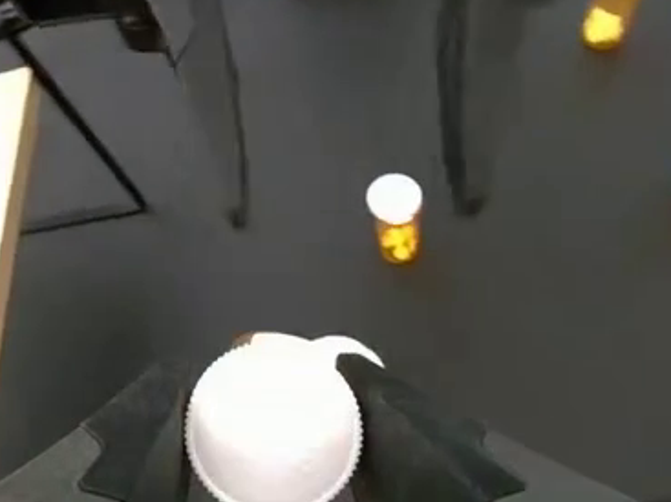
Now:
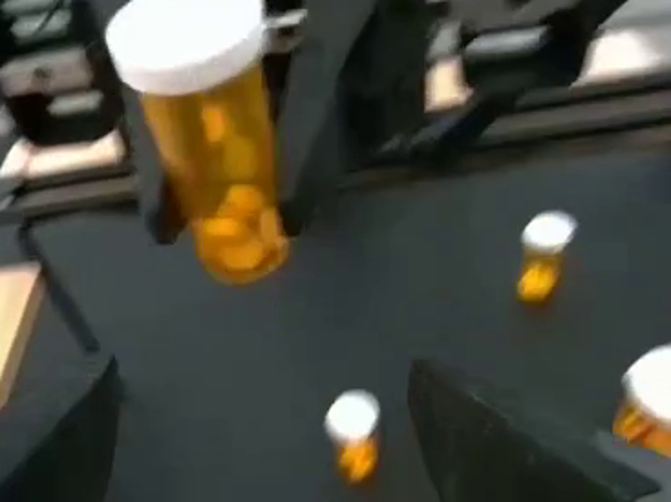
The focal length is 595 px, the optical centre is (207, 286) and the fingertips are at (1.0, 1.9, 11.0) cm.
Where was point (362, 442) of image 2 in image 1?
[407, 221]
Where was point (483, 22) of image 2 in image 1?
out of view
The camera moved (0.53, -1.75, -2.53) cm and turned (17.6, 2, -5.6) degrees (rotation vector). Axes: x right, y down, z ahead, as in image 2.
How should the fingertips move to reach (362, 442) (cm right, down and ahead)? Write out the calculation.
Same point in image 1: (407, 221)
Lens distortion: small
Without the rotation = (407, 221) rotated by (-17.6, -2, 5.6) degrees = (384, 424)
Shift in x = 384 - 362 = 22 px
Pixels from centre = 384 - 207 = 177 px
Depth = (focal length * move right - pixels from centre * move ahead) / shift = (595 * 0.53 - 177 * (-2.53)) / 22 = (315.35 - (-447.81)) / 22 = 763.16 / 22 = 34.7 cm
Right of the camera = (x - centre x) * depth / focal length = (362 - 207) * 34.7 / 595 = 9.0 cm
Down from the camera = (y - centre y) * depth / focal length = (442 - 286) * 34.7 / 595 = 9.1 cm
Offset = (right, down, depth) - fingertips = (9.0, 9.1, 34.7) - (1.0, 1.9, 11.0) = (8.0, 7.2, 23.7) cm
Is that point where the fingertips would close? no
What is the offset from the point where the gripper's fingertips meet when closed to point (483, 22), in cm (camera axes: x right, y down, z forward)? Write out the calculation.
Same point in image 1: out of view, so can't triangulate
Depth: about 15.8 cm
Right of the camera = (x - centre x) * depth / focal length = (483 - 207) * 15.8 / 595 = 7.3 cm
Down from the camera = (y - centre y) * depth / focal length = (22 - 286) * 15.8 / 595 = -7.0 cm
Offset = (right, down, depth) - fingertips = (7.3, -7.0, 15.8) - (1.0, 1.9, 11.0) = (6.3, -8.9, 4.8) cm
Is that point where the fingertips would close? no
